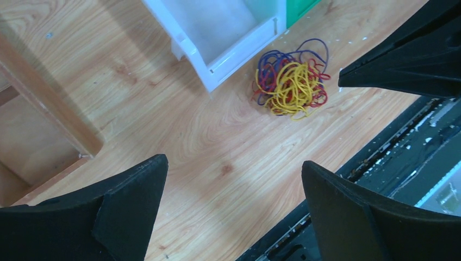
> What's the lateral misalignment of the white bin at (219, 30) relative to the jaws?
Left by 2.1 centimeters.
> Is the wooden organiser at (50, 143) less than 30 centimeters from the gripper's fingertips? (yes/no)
Yes.
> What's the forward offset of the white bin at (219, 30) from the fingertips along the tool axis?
~19.8 centimeters.
